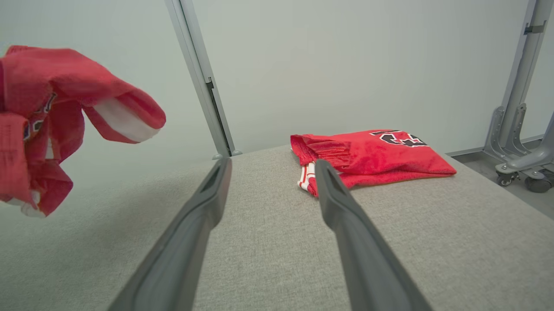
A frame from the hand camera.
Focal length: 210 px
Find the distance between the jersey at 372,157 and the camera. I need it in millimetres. 298 millimetres.
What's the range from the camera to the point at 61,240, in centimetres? 29.0 centimetres.
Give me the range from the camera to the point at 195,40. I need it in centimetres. 58.8 centimetres.
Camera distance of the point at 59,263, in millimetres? 250 millimetres.
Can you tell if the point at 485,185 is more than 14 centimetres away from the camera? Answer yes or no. Yes.
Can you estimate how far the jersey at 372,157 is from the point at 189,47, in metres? 0.575 metres.
